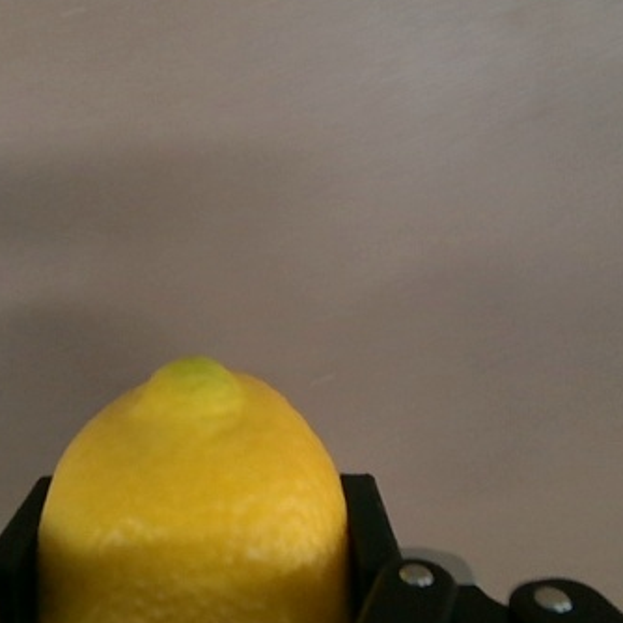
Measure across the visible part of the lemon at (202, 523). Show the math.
Real size ≈ 5.4 cm
Opposite edges: (41, 523), (346, 523)
Size in pixels = 346 − 41 = 305 px
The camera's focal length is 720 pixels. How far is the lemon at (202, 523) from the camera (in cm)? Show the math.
Depth = focal length × real size / size in pixels = 720 × 5.4 / 305 = 12.7 cm
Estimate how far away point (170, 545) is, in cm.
11.5
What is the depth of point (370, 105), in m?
0.25
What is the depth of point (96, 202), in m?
0.25
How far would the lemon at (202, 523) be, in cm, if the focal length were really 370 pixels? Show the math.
Depth = focal length × real size / size in pixels = 370 × 5.4 / 305 = 6.6 cm
